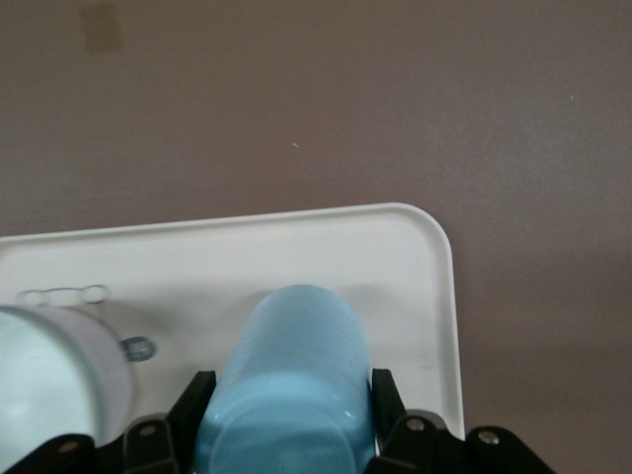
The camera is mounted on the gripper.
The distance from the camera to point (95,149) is 24.6 cm.
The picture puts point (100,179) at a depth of 24.6 cm.
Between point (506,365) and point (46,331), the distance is 25.9 cm.
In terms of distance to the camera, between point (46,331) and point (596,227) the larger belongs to point (596,227).
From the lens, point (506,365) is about 23.6 cm away.
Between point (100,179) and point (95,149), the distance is 2.0 cm.
